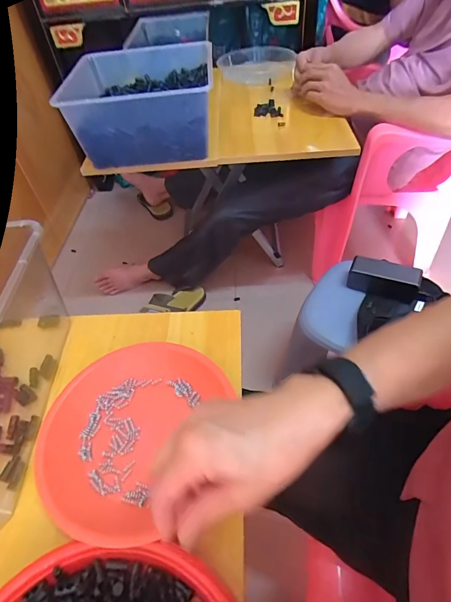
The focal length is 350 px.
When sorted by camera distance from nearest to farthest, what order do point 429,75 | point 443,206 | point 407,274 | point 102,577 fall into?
point 102,577, point 407,274, point 429,75, point 443,206

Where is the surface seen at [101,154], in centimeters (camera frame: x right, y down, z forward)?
(-25.4, -30.2, 71.8)

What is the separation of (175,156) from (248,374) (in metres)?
0.685

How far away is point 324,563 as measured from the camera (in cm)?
44.1

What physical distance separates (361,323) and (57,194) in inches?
46.05

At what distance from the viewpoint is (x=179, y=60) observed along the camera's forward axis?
793 mm

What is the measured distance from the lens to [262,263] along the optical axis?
4.030 ft

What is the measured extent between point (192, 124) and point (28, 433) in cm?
59.5

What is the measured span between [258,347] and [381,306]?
505 millimetres

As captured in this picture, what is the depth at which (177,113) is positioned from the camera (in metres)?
0.653

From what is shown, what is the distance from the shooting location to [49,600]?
0.260 metres

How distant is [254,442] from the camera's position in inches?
8.90

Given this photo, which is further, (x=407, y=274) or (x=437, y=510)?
(x=407, y=274)

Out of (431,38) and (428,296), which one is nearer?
(428,296)

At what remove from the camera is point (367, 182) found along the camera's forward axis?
0.869 metres

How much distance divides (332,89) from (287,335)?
2.269 feet

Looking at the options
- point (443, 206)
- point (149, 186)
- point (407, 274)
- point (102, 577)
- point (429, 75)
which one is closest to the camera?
point (102, 577)

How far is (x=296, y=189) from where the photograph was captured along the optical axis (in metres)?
0.841

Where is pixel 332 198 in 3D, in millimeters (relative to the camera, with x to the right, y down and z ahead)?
(269, -257, 878)

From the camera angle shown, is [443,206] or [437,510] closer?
[437,510]

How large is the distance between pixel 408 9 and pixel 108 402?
117.6 cm

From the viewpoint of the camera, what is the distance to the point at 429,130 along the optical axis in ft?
2.441

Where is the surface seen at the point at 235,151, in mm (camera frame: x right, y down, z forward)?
(36, -524, 1220)
